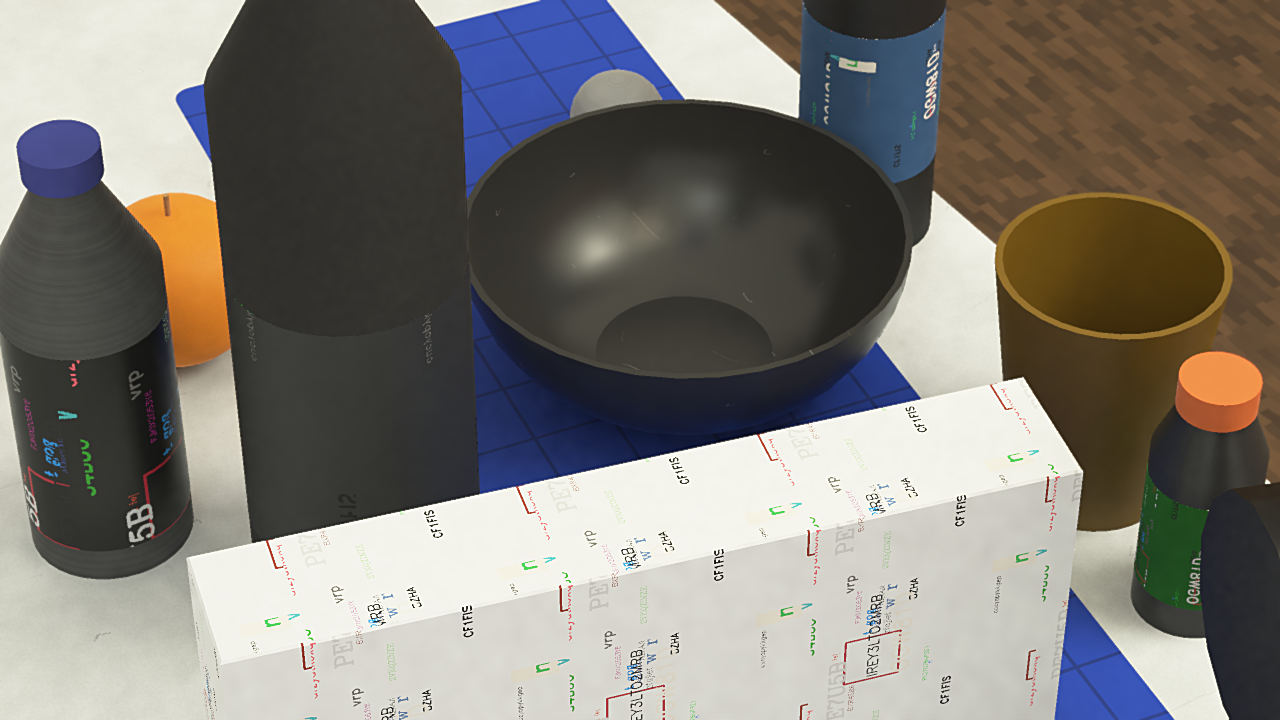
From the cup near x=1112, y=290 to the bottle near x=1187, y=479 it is 0.12 meters.
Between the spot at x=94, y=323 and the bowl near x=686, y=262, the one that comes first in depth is the spot at x=94, y=323.
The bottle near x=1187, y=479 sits 1.18 meters from the camera.
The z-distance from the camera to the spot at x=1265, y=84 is 2.88 meters.
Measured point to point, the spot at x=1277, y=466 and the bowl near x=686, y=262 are 1.20 meters apart.
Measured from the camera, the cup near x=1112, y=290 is 1.28 meters away.
